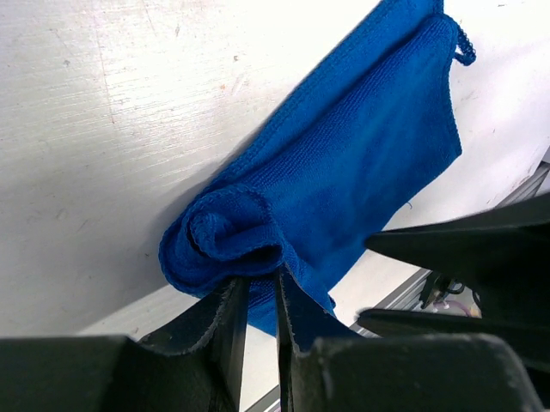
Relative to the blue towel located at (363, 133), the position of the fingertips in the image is lower.
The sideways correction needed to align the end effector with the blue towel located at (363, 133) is 5.0 centimeters to the right.
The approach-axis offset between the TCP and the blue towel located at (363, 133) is 5.8 centimeters.
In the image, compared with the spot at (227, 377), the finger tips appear higher.
